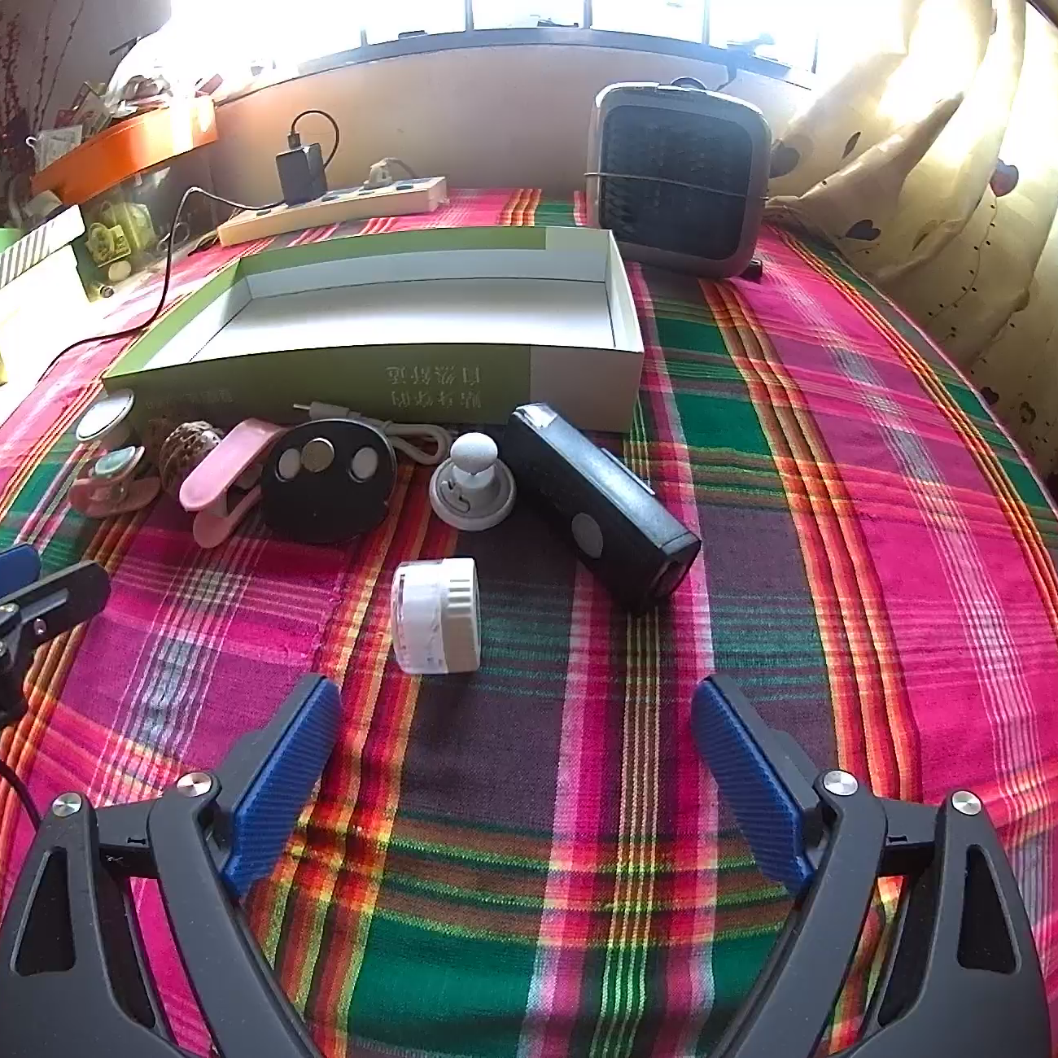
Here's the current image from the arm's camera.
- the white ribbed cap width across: 2 centimetres
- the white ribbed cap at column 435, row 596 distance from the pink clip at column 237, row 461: 9 centimetres
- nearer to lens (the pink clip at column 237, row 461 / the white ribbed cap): the white ribbed cap
